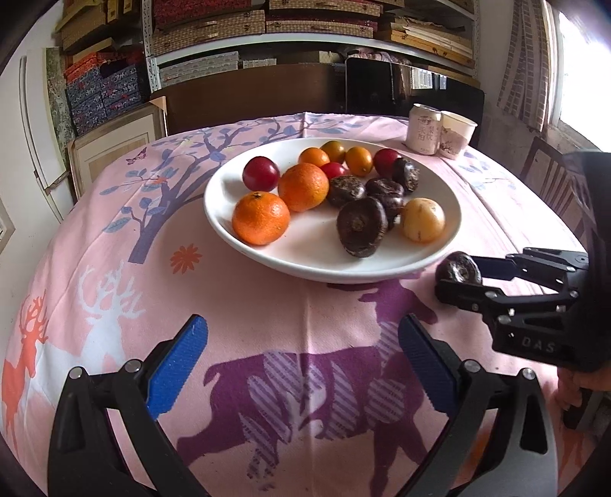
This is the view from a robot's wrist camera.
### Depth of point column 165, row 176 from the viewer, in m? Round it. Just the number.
0.32

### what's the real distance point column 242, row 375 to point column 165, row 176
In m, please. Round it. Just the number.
0.33

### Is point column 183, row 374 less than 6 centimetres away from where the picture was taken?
no

